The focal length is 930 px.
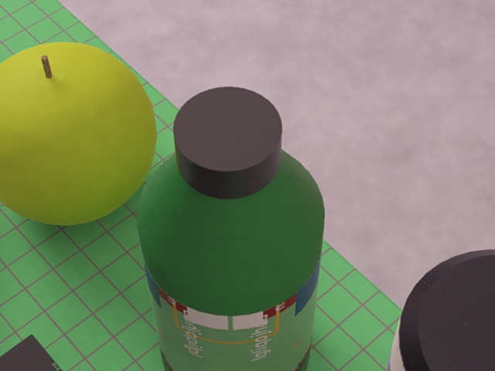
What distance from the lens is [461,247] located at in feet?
3.680

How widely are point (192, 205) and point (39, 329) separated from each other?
0.135 meters

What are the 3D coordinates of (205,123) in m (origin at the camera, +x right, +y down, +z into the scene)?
(-0.012, -0.017, 0.256)

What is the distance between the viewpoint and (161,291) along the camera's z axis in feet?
0.950

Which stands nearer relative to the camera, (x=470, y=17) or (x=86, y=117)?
(x=86, y=117)

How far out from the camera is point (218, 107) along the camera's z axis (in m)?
0.259

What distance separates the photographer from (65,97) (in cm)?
35.0

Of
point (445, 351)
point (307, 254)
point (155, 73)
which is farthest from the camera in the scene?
point (155, 73)

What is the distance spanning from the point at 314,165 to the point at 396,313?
0.827 meters

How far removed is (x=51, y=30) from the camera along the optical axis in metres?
0.467

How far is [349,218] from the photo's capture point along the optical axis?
114.8 centimetres

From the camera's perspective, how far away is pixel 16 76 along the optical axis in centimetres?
35.6

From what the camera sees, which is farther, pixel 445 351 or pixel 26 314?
pixel 26 314

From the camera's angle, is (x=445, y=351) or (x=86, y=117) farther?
(x=86, y=117)

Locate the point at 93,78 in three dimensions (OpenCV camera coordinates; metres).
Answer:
(-0.059, -0.041, 0.357)

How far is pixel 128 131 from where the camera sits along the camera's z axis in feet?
1.177

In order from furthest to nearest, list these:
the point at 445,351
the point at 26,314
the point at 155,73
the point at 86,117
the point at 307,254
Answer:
the point at 155,73
the point at 26,314
the point at 86,117
the point at 307,254
the point at 445,351

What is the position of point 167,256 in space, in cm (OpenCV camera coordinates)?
(-2.4, 2.1, 27.4)

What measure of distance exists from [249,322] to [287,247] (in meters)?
0.030

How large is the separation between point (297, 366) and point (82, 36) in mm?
214

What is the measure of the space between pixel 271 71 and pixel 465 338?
3.578 feet

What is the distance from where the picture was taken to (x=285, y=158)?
276 mm
